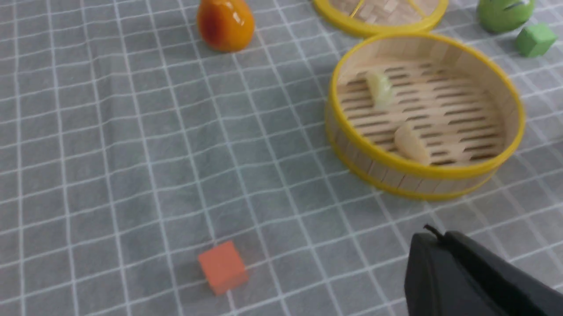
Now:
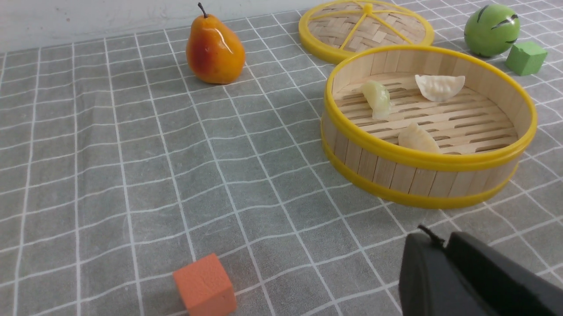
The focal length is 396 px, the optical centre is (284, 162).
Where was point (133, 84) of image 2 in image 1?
[145, 46]
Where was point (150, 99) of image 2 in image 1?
[163, 66]
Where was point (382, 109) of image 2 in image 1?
[383, 101]
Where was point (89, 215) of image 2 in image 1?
[121, 190]
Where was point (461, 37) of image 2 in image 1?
[475, 5]
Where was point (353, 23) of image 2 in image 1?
out of view
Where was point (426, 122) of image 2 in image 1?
[424, 115]
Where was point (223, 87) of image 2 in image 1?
[233, 56]
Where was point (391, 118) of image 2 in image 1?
[390, 110]
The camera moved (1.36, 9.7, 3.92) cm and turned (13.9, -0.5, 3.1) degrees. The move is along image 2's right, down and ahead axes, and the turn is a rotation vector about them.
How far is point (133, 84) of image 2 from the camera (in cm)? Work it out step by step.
In image 1: (145, 46)
Lens distortion: small
With the camera's turn undone = (145, 46) rotated by (-13.9, 0.5, -3.1) degrees = (151, 153)
Shift in y = 153 − 84 = 69 px
Pixels from centre = 153 − 162 = -9 px
Depth = (focal length × move down − pixels from centre × move ahead) ÷ shift = (396 × 9.7 − (-9) × 3.92) ÷ 69 = (3841.2 − (-35.28)) ÷ 69 = 3876.48 ÷ 69 = 56.2 cm
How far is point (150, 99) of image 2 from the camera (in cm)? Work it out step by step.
In image 1: (163, 66)
Lens distortion: small
With the camera's turn undone = (163, 66) rotated by (-13.9, 0.5, -3.1) degrees = (168, 170)
Shift in y = 170 − 99 = 71 px
Pixels from centre = 170 − 162 = 8 px
Depth = (focal length × move down − pixels from centre × move ahead) ÷ shift = (396 × 9.7 − 8 × 3.92) ÷ 71 = (3841.2 − 31.36) ÷ 71 = 3809.84 ÷ 71 = 53.7 cm
